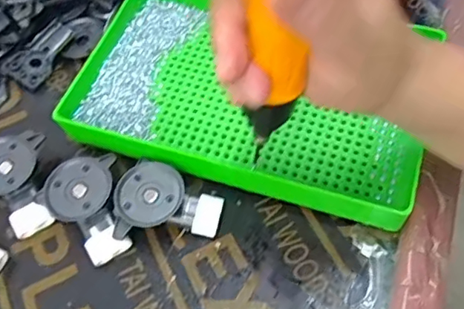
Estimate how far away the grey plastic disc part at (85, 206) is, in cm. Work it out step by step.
Endpoints: (75, 156), (96, 266)
Real size ≈ 7.4 cm
Apparent size = √((96 - 75)² + (266 - 156)²) = 112 px
Focal length ≈ 540 px
Distance = focal length · real size / apparent size = 540 · 7.4 / 112 = 35.7 cm
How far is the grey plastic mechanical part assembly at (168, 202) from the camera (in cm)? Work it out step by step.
Endpoints: (113, 199), (224, 199)
Real size ≈ 7.4 cm
Apparent size = 224 - 113 = 111 px
Distance = focal length · real size / apparent size = 540 · 7.4 / 111 = 36.0 cm
